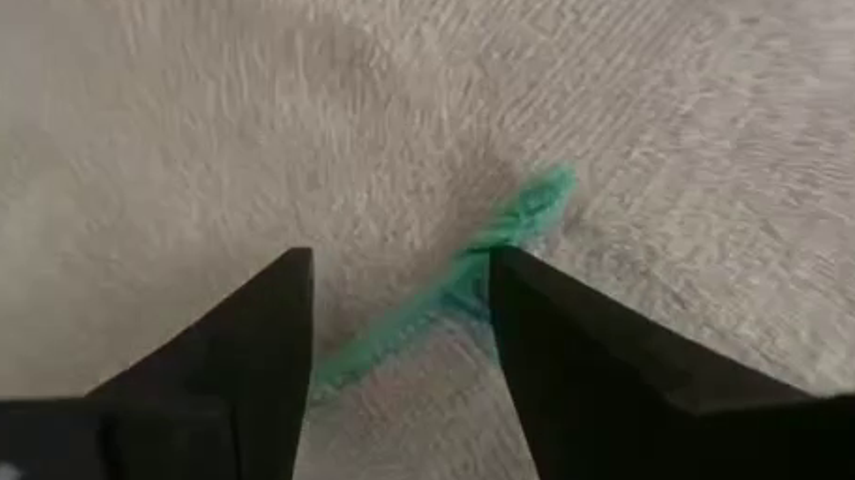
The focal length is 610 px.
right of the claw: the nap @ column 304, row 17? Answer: no
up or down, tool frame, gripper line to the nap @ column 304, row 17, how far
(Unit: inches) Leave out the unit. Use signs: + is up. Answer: 1.6
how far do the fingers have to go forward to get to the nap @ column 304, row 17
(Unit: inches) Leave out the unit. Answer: 1.5
